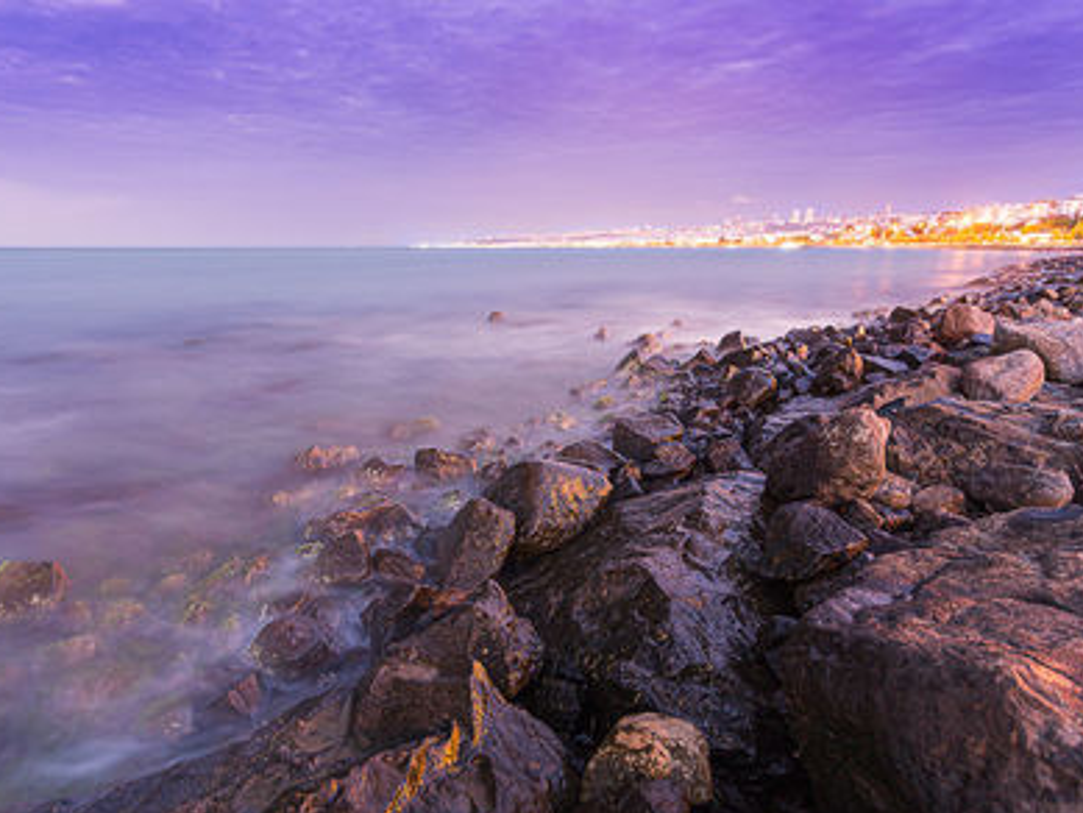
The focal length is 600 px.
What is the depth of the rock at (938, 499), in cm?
370.5
